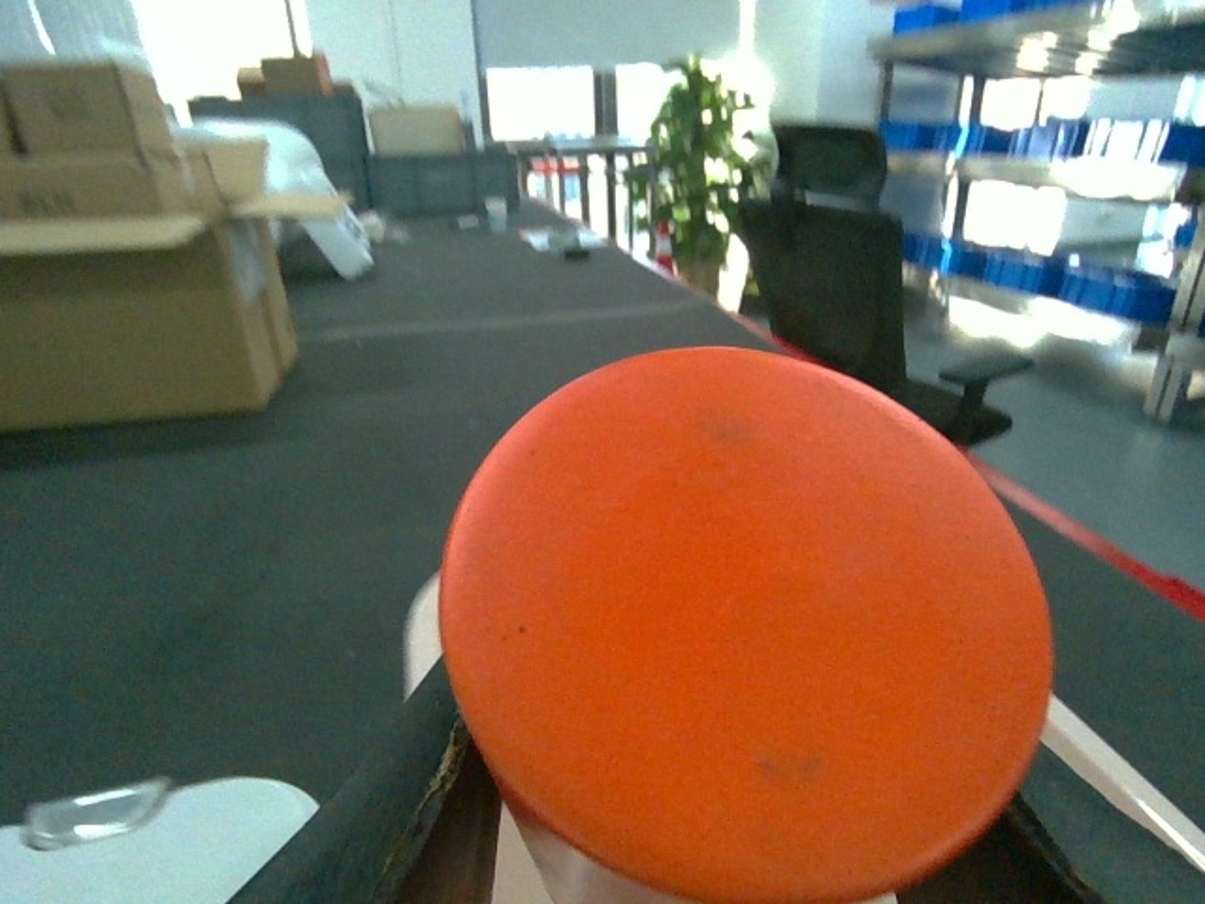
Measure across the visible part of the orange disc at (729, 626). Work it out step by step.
Actual span ~ 5.1 cm
Endpoints: (441, 626), (1047, 626)
Apparent span = 1047 - 441 = 606 px
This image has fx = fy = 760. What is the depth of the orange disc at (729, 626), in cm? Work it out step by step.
Distance = focal length * actual span / apparent span = 760 * 5.1 / 606 = 6.4 cm
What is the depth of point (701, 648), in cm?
6.1
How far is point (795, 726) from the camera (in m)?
0.06
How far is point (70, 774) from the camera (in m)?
0.45
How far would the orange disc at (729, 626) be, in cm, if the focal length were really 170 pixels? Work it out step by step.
Distance = focal length * actual span / apparent span = 170 * 5.1 / 606 = 1.4 cm
